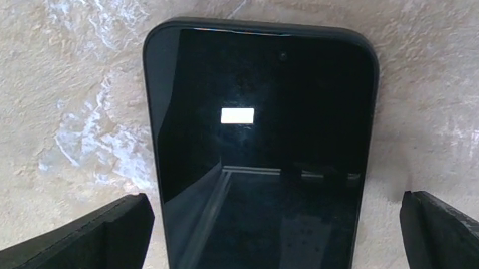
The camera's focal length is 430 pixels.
How far does the phone at (x=261, y=185) lie from the point of view of this shot (mm)? Answer in a sentence.
Answer:
The phone at (x=261, y=185) is at a depth of 149 millimetres.
What's the sideways correction so the jaws line up with the phone at (x=261, y=185) (mm)? Answer in a sentence.
Answer:
The TCP must translate sideways to align with the phone at (x=261, y=185), by 5 millimetres to the left.
